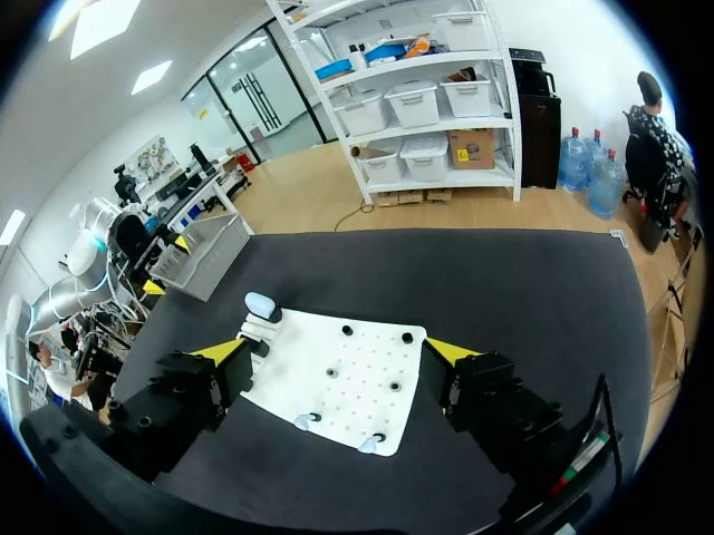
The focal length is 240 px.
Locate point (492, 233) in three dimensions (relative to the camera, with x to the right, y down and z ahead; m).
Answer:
(0.235, -0.042, 0.317)

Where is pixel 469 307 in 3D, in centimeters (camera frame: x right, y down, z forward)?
(15.8, 5.9, 26.2)

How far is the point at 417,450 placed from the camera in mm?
174

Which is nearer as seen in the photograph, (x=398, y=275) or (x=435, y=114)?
(x=398, y=275)

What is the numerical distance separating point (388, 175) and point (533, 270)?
1.48m

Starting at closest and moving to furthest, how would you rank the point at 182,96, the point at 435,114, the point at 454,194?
the point at 435,114 → the point at 454,194 → the point at 182,96

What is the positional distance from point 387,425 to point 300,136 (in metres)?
4.17

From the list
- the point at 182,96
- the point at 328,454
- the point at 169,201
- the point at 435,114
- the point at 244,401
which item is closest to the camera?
the point at 328,454

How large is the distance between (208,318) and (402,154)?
1430 mm

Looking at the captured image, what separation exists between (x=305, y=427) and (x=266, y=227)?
228.3 centimetres

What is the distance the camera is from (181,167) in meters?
3.69

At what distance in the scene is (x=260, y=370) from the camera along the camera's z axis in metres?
0.30

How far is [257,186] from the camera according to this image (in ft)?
10.96

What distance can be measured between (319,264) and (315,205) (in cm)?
186.2

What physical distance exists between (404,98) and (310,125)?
2.81 m

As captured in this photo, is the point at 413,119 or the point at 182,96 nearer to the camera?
the point at 413,119

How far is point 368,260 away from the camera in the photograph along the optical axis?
38.4cm

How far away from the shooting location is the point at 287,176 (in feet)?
10.12

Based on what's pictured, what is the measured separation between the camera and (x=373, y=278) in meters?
0.36

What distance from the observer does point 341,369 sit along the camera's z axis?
0.27 metres

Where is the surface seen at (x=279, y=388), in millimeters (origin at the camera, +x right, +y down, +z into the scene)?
(-85, 172, 275)

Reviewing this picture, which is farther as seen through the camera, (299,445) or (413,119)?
(413,119)

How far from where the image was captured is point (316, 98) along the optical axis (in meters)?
2.94
